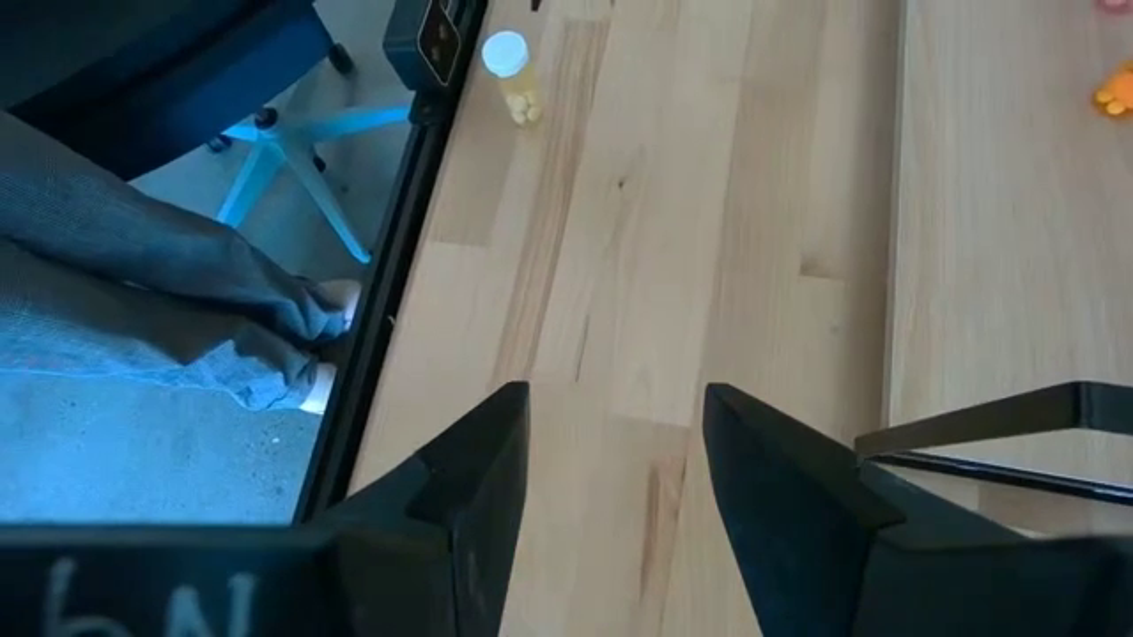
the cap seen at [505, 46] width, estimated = 2.7 centimetres
